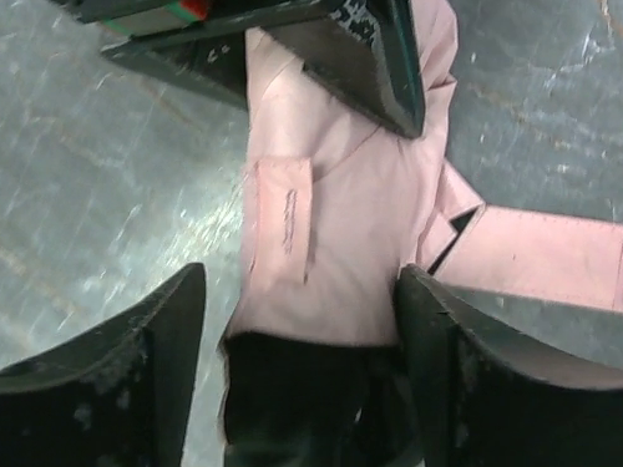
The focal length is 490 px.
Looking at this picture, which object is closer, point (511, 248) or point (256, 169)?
point (256, 169)

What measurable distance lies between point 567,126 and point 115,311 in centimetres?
18.5

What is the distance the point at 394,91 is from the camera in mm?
133

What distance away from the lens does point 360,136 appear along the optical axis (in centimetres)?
13.2

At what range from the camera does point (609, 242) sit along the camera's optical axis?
167mm

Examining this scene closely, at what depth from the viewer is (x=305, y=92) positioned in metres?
0.119

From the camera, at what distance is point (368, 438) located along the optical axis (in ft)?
0.434

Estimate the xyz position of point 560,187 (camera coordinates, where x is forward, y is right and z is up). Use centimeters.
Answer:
(16.9, 8.7, 1.6)

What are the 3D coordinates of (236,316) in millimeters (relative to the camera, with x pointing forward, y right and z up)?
(125, -19, -21)

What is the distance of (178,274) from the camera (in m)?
0.136

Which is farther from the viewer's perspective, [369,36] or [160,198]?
[160,198]

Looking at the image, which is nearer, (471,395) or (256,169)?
(471,395)

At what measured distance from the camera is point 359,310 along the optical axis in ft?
0.426

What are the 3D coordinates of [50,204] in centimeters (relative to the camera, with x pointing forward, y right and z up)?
(20.2, -10.9, 1.2)

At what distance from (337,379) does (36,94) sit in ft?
0.565

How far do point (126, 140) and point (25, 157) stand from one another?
4.7 cm

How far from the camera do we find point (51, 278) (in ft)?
0.665

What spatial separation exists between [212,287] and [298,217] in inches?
3.33

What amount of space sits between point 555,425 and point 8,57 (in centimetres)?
23.5

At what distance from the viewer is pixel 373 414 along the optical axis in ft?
0.439

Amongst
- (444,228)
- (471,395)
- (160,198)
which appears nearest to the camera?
(471,395)

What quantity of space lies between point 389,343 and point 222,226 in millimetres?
83

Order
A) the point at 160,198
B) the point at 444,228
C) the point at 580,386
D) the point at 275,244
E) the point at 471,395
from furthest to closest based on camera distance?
the point at 160,198
the point at 444,228
the point at 275,244
the point at 471,395
the point at 580,386
